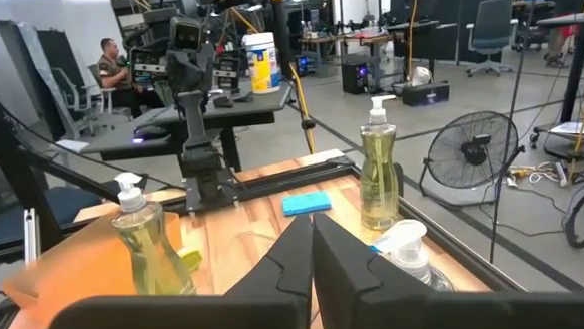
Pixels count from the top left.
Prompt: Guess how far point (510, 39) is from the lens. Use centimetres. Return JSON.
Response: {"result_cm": 489.4}

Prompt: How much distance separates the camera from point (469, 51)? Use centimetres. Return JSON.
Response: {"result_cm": 519.9}

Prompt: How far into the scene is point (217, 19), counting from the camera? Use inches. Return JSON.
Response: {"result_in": 51.9}

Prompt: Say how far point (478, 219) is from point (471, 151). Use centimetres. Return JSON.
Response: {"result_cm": 41.2}

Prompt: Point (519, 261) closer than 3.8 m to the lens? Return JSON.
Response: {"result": true}

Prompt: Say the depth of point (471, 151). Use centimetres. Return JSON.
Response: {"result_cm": 204.3}

